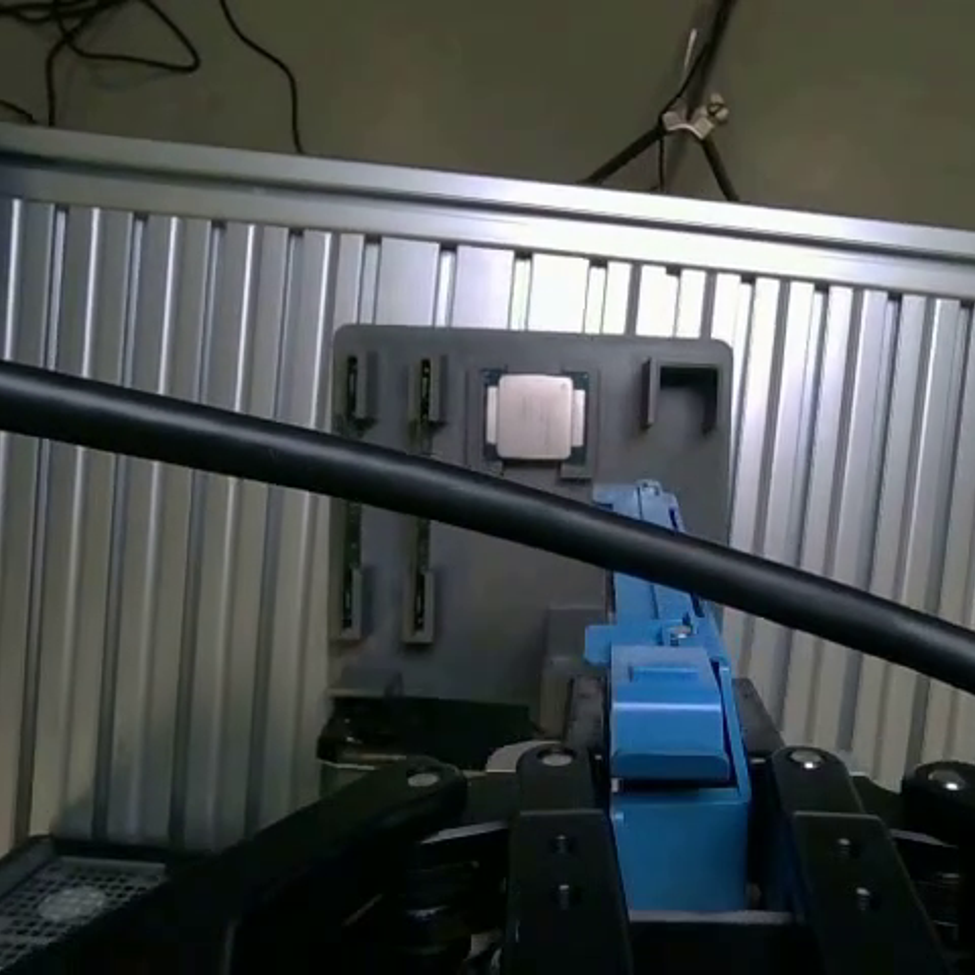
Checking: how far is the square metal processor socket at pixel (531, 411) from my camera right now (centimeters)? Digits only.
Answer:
40.3
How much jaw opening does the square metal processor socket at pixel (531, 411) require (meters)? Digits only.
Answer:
0.048
